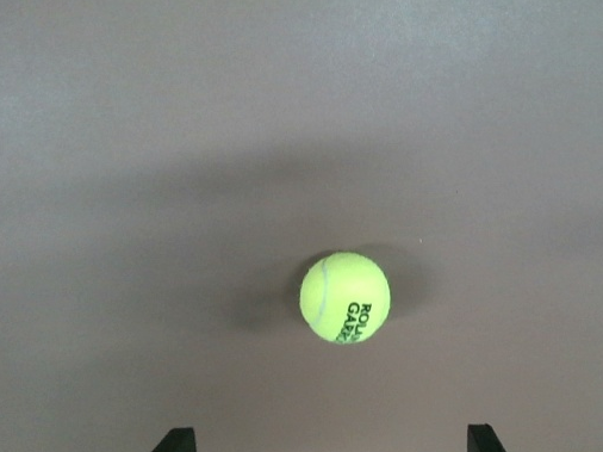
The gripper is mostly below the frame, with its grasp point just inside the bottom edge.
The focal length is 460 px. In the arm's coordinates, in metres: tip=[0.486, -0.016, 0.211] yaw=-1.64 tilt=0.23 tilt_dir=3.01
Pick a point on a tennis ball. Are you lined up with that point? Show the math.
Tennis ball: at (344, 297)
Going straight down, the gripper lands at: (348, 266)
Gap right in the image ≈ -0.002 m
Gap up in the image ≈ -0.018 m
Image right, in the arm's axes = (cos(yaw), sin(yaw)) = (cos(-1.64), sin(-1.64)) = (-0.069, -0.998)
Image up, in the arm's axes = (-sin(yaw), cos(yaw)) = (0.998, -0.069)
Move = gap right * image right + gap up * image up = -0.002 * (-0.069, -0.998) + (-0.018) * (0.998, -0.069) = (-0.018, 0.003) m
Goal = tip + move = (0.486, -0.016) + (-0.018, 0.003) = (0.468, -0.013) m
Length of the move = sqrt((-0.018)^2 + 0.003^2) = 0.018 m
Lined up (within 0.02 m)? 0.018 < 0.02, so yes
